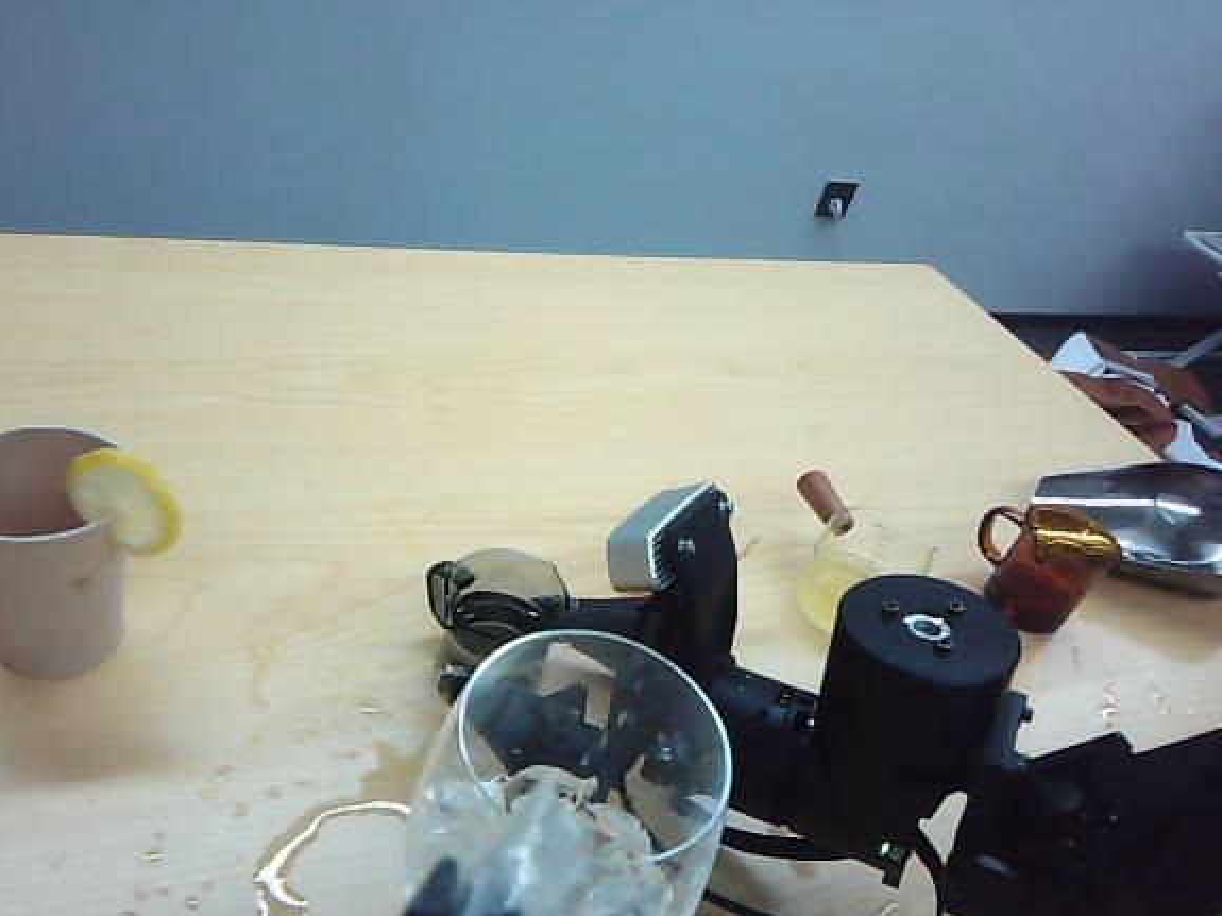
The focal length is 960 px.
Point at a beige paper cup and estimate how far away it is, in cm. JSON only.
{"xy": [45, 557], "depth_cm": 37.8}
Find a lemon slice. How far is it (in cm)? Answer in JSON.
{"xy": [126, 494], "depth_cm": 38.0}
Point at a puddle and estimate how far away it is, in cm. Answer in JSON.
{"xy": [341, 861], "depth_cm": 39.4}
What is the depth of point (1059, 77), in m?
2.31
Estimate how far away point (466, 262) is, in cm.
81.8
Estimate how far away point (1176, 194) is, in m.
2.67
